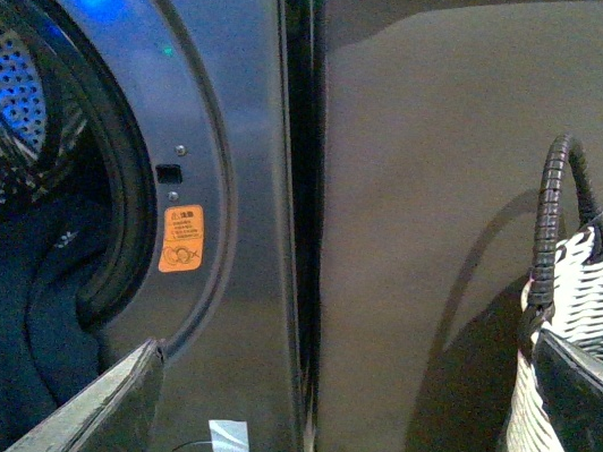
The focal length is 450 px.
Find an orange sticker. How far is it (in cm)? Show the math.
Location: (183, 245)
Endpoints: (164, 238), (203, 238)
Size in pixels = 203 - 164 = 39 px
Actual size ≈ 3.0 cm
Distance from the camera = focal length * actual size / size in pixels = 450 * 3.0 / 39 = 34.6 cm
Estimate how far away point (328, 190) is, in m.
0.33
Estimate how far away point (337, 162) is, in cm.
31.2
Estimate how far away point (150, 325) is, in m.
0.38
